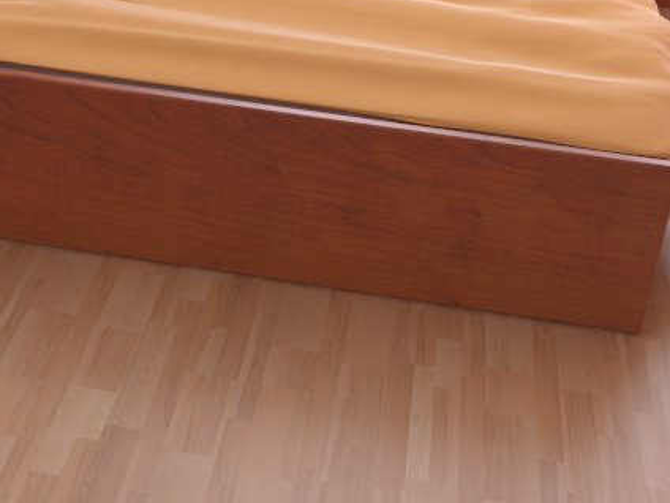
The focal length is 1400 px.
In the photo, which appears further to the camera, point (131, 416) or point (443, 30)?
point (443, 30)

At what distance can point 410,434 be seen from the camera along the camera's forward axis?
1952 mm

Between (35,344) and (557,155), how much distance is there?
0.81 metres

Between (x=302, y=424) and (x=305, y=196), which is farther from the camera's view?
(x=305, y=196)

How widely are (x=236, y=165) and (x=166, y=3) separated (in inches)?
14.9

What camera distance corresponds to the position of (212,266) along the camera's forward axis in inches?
88.2

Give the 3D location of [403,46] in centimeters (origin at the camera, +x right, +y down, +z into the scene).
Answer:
(11, -34, 229)

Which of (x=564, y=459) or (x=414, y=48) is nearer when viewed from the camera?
(x=564, y=459)

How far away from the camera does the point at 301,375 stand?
2037 millimetres

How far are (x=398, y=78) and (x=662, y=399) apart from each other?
618 millimetres

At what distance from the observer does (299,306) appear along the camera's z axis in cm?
219

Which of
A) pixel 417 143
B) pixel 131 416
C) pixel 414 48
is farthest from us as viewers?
pixel 414 48

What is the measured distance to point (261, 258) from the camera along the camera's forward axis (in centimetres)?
223

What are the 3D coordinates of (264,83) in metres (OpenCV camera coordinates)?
(-0.11, -0.26, 2.15)

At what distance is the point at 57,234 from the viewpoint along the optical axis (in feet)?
7.35

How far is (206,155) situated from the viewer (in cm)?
214

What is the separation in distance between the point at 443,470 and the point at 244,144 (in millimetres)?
579

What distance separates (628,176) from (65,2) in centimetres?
94

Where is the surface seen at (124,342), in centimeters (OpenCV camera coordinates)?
(-31, 13, 206)

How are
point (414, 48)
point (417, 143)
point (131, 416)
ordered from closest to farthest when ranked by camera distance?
point (131, 416)
point (417, 143)
point (414, 48)

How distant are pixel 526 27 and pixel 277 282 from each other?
0.61 metres

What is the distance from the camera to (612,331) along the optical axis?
7.31ft

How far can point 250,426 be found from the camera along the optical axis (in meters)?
1.93
